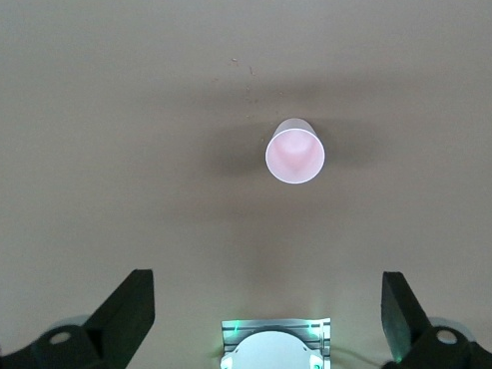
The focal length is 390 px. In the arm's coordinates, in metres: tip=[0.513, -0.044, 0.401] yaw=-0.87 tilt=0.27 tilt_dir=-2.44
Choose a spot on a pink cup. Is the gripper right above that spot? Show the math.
Pink cup: pixel (294, 155)
Going straight down, the gripper lands at: (286, 75)
Error right in the image ≈ 0.010 m
Error up in the image ≈ -0.104 m
Image right, in the arm's axes = (cos(yaw), sin(yaw)) = (cos(-0.87), sin(-0.87)) = (0.645, -0.764)
Image up, in the arm's axes = (-sin(yaw), cos(yaw)) = (0.764, 0.645)
Move = error right × image right + error up × image up = 0.010 × (0.645, -0.764) + (-0.104) × (0.764, 0.645) = (-0.073, -0.075) m
Target = tip + move = (0.513, -0.044) + (-0.073, -0.075) = (0.440, -0.119) m
Length of the move = √((-0.073)² + (-0.075)²) = 0.105 m
Lined up (within 0.02 m)? 0.105 ≥ 0.02, so no
